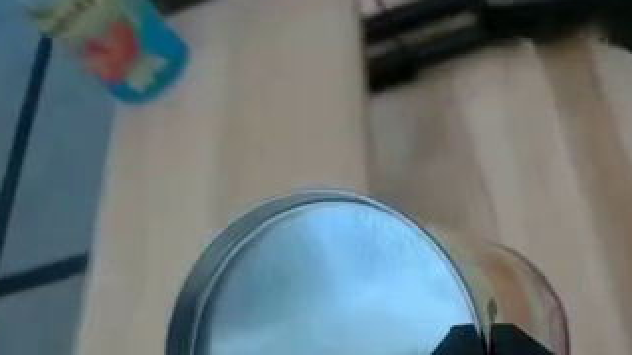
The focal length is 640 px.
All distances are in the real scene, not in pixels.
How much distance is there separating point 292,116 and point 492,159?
183 millimetres

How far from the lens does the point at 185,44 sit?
0.498 meters

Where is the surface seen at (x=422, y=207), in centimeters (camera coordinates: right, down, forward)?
(8.8, 2.4, 51.8)

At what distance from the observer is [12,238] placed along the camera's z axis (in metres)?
2.100

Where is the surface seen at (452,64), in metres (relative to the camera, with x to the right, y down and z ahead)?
(0.126, -0.103, 0.586)

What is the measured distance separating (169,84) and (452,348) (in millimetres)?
423

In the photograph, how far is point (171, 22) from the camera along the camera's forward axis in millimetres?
530

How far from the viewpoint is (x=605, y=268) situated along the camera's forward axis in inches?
16.63

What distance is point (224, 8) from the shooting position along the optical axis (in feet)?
1.682

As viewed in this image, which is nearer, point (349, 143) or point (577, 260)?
point (349, 143)

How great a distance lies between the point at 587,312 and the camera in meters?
0.413

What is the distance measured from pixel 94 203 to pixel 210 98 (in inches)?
65.54

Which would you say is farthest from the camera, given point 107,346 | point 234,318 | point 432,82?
point 432,82

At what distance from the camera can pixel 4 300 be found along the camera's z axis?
6.468 feet

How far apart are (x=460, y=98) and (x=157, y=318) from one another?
1.052 feet

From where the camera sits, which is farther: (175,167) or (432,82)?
(432,82)

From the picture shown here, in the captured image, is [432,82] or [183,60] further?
[432,82]

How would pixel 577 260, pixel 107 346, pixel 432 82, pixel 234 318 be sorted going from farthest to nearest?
pixel 432 82, pixel 577 260, pixel 107 346, pixel 234 318

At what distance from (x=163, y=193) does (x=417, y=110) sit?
24.6cm

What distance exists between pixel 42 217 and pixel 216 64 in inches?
70.32

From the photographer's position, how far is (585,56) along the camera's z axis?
526 mm

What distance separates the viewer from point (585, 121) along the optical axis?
0.493 meters

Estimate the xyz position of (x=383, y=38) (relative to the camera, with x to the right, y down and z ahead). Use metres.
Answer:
(0.066, -0.130, 0.619)
